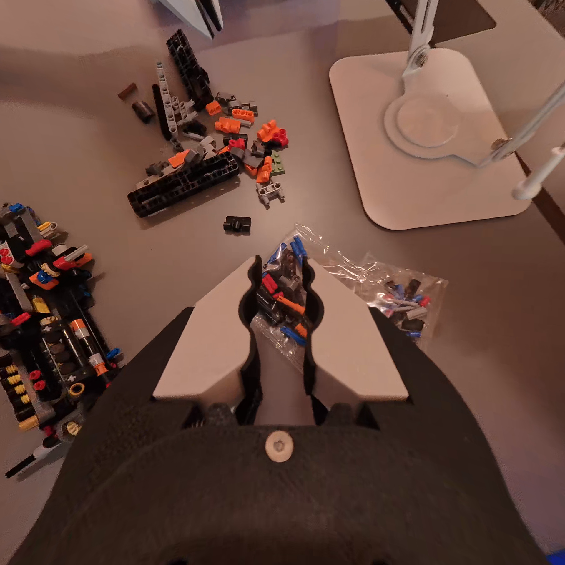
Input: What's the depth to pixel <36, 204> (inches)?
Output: Close to 9.0in.
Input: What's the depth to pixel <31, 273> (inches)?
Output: Close to 7.3in.
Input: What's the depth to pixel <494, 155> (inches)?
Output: Close to 8.8in.
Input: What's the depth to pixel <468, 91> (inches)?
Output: Close to 10.5in.
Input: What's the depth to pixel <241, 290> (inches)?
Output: Close to 4.0in.
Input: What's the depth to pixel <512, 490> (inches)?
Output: Close to 6.7in.
